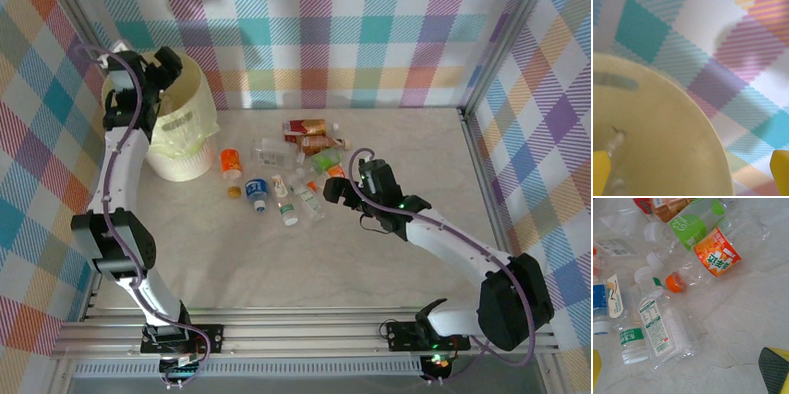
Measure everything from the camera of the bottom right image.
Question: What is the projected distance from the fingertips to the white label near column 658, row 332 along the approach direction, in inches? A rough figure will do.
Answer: roughly 4 inches

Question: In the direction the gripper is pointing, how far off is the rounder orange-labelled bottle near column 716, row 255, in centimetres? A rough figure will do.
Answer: roughly 14 centimetres

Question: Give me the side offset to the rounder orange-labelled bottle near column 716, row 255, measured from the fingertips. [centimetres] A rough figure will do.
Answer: right 5 centimetres

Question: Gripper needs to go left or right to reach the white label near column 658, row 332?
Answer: left

